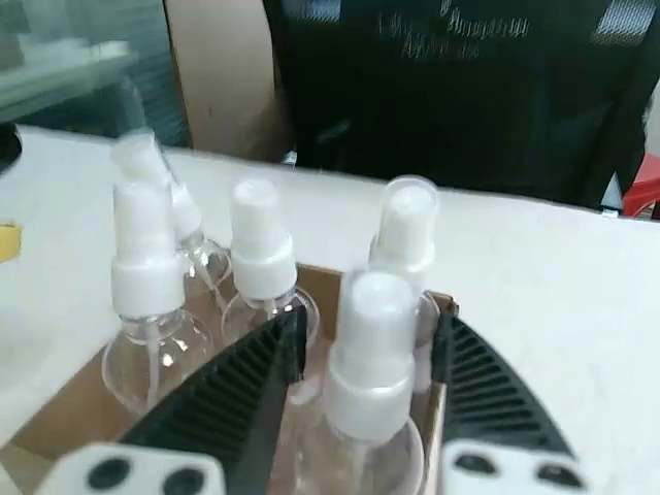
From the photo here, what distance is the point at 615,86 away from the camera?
52.6 cm

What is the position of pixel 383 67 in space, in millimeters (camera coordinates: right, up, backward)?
(53, 219, -565)

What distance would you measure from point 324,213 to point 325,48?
0.28 m

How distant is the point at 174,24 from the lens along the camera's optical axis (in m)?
1.10

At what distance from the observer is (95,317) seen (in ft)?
1.02

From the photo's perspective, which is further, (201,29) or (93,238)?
(201,29)

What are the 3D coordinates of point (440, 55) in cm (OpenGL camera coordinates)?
(11.6, 22.1, -53.4)

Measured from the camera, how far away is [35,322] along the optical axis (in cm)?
30.3

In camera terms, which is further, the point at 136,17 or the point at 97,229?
the point at 136,17

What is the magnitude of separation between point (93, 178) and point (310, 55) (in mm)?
305

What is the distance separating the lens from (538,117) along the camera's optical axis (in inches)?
22.73

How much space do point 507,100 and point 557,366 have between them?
1.256ft

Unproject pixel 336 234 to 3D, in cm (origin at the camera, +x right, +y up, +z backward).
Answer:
(-0.3, 1.1, -38.5)

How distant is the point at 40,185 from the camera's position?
446mm

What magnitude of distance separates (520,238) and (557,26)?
255 mm

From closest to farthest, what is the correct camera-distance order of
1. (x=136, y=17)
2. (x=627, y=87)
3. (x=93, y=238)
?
(x=93, y=238) → (x=627, y=87) → (x=136, y=17)

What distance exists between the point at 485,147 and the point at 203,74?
0.90m

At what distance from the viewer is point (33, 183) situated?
0.45 m

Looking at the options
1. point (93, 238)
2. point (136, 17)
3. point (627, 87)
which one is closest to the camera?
point (93, 238)

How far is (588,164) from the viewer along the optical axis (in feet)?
2.07

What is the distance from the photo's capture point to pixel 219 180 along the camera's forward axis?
18.10 inches

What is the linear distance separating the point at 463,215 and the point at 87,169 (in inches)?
14.76

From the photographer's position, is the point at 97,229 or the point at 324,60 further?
the point at 324,60
